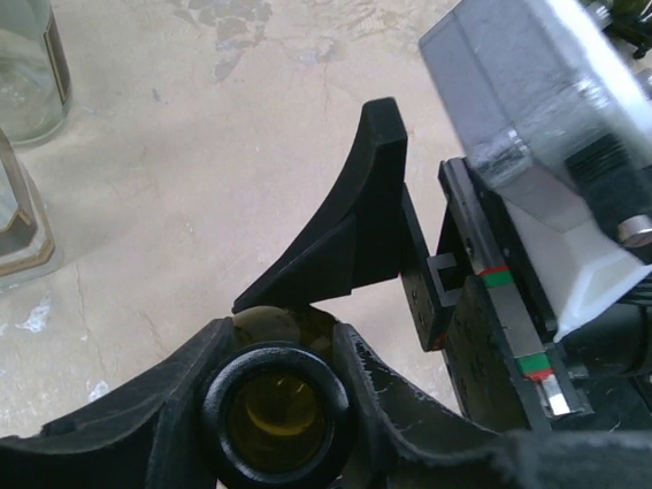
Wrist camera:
closest to lens, the spot at <94, 151> or the spot at <10, 402>: The spot at <10, 402>
lens-to-spot at <523, 417> distance: 4.5in
more remote of the spot at <248, 375> and the spot at <330, 78>: The spot at <330, 78>
